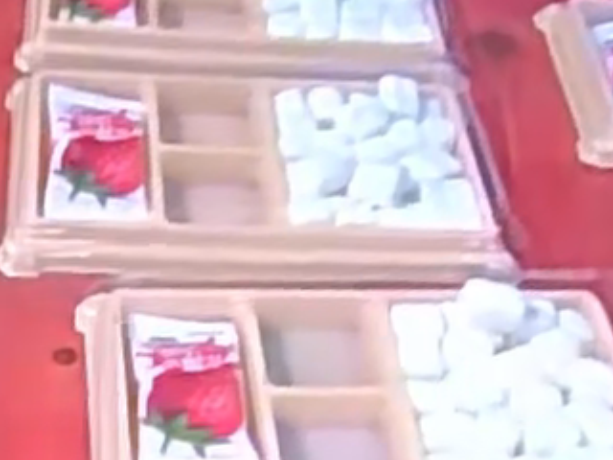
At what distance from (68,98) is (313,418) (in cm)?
13.4

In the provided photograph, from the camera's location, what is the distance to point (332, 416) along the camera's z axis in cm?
33.3

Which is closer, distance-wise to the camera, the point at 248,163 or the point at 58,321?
the point at 58,321

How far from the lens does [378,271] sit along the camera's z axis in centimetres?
37.0

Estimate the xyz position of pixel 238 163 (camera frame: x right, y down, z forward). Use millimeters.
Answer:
(-19, -19, 397)

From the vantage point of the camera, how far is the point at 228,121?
41.4cm

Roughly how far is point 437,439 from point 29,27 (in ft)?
0.643

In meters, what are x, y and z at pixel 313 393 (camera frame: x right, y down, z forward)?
(0.002, 0.039, 0.333)

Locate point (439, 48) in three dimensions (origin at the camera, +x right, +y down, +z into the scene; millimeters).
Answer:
(41, -57, 448)

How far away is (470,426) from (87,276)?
10.5 cm

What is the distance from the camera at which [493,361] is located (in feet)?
1.140

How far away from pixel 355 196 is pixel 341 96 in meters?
0.044

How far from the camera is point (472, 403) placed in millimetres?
338

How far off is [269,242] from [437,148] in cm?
6.8

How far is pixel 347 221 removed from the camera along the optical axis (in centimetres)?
38.2

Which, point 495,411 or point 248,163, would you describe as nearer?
point 495,411

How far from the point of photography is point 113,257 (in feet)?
1.183

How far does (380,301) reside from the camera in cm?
35.8

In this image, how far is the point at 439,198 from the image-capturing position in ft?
1.299

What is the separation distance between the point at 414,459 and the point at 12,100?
0.172 metres
